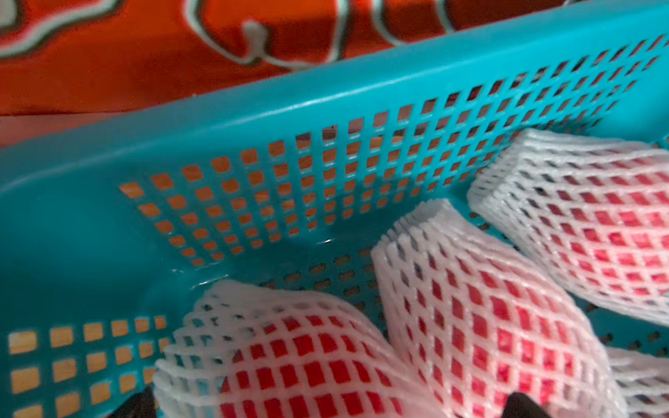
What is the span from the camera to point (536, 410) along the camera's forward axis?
84 millimetres

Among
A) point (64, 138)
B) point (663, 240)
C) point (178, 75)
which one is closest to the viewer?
point (64, 138)

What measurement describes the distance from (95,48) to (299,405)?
203 mm

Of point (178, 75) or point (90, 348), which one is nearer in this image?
point (90, 348)

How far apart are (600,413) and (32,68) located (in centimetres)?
31.7

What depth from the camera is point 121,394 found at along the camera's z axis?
13.5 centimetres

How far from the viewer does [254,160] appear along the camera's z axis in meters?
0.138

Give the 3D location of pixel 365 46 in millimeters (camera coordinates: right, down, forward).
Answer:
(19, -93, 213)

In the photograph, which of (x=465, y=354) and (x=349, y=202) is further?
(x=349, y=202)

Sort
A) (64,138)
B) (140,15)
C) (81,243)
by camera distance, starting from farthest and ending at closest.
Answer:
(140,15), (81,243), (64,138)

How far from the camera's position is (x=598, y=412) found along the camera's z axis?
130mm

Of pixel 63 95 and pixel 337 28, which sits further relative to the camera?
pixel 63 95

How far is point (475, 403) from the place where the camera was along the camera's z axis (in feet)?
0.419

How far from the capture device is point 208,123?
0.112 m

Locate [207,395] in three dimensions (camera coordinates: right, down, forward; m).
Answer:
(-0.048, 0.065, 0.128)

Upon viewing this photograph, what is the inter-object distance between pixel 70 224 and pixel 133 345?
2.34 inches

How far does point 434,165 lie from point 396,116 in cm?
5.4

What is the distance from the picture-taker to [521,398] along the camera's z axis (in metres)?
0.089

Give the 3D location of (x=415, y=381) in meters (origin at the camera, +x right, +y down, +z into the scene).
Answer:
(0.032, 0.063, 0.135)

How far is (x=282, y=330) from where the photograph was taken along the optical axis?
137 mm

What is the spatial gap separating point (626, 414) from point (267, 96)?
0.189 metres

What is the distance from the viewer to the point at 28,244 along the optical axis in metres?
0.111

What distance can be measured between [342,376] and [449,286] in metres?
0.052
